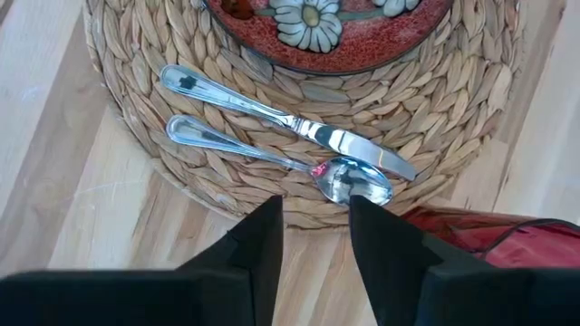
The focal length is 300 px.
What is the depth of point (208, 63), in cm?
23.2
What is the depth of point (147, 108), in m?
0.228
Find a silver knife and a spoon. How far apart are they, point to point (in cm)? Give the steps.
Silver knife: at (182, 81), depth ≈ 22.4 cm
Spoon: at (345, 176), depth ≈ 21.4 cm
Difference across the image ≈ 14.2 cm
Depth difference = 22.4 − 21.4 = 1.0 cm
Straight-line distance = √(difference across the image² + depth difference²) = √(14.2² + 1.0²) = 14.2 cm
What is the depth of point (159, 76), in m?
0.225
